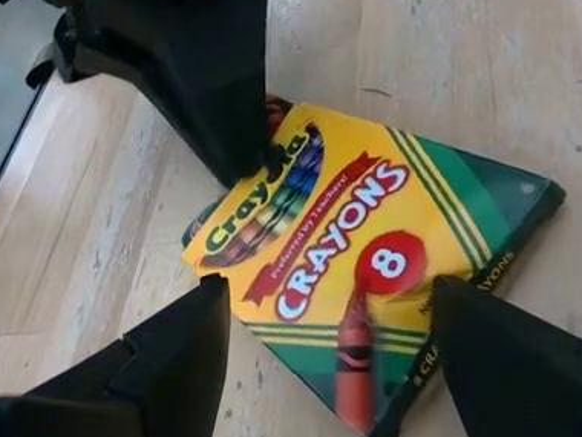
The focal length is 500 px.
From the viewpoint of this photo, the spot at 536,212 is 10.1 cm away.
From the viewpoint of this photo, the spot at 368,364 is 10.5 cm away.
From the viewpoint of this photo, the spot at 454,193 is 10.9 cm away.
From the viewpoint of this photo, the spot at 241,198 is 15.2 cm away.
